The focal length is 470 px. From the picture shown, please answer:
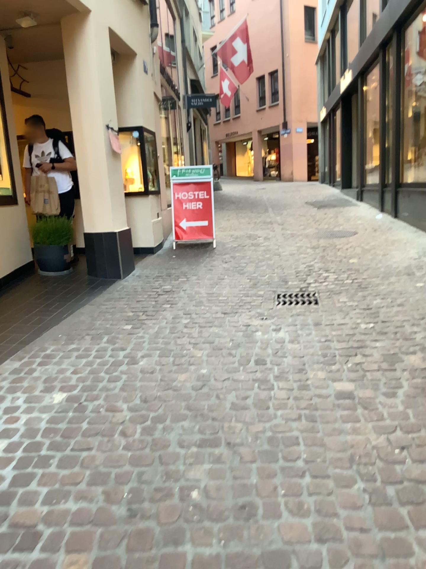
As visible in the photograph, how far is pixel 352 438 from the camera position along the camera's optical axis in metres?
2.10

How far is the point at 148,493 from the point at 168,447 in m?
0.31

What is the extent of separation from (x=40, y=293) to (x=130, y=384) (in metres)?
2.29

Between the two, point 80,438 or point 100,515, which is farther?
point 80,438

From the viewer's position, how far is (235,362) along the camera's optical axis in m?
2.95

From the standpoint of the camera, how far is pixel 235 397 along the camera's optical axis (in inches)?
98.7

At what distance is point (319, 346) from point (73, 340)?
1.77 metres

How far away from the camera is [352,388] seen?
2.53 meters

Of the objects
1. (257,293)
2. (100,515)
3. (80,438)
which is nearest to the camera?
(100,515)

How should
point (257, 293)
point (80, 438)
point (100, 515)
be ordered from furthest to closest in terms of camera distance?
1. point (257, 293)
2. point (80, 438)
3. point (100, 515)

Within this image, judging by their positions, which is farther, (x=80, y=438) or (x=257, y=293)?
(x=257, y=293)

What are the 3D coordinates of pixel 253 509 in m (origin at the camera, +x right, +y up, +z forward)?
(0.15, -0.84, 1.71)

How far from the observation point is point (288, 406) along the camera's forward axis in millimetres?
2391

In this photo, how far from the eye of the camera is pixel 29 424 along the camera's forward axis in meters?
2.34

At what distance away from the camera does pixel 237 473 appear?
1.90 m

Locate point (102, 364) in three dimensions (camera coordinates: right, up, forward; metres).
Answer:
(-0.71, -0.55, 2.99)

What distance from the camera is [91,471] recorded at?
196 cm

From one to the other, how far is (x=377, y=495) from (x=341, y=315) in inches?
79.1

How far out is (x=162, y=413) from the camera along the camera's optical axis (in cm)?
238

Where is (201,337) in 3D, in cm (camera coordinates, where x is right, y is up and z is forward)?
(-7, -43, 338)

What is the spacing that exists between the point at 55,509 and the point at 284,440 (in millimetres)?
991

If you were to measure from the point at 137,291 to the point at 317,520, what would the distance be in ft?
10.8
